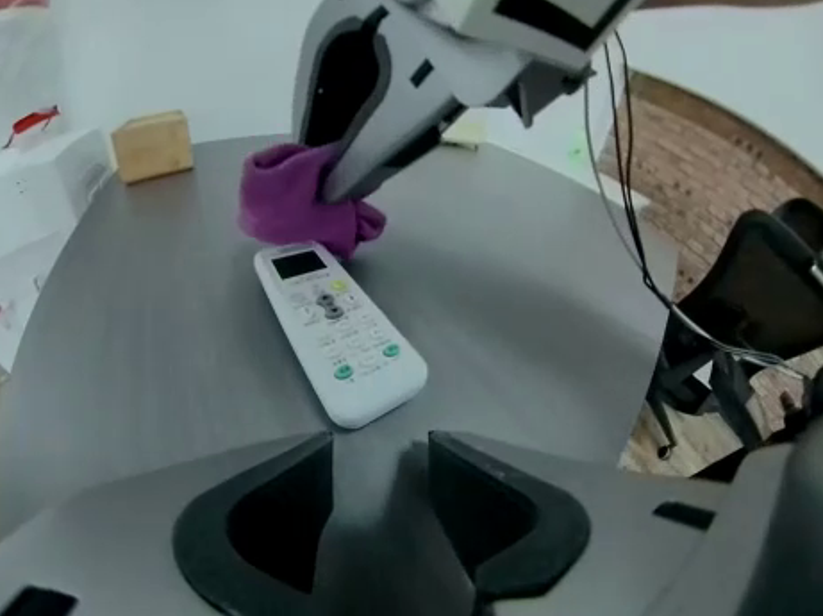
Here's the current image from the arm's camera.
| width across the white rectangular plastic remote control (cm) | 4.5 |
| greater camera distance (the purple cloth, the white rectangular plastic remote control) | purple cloth |
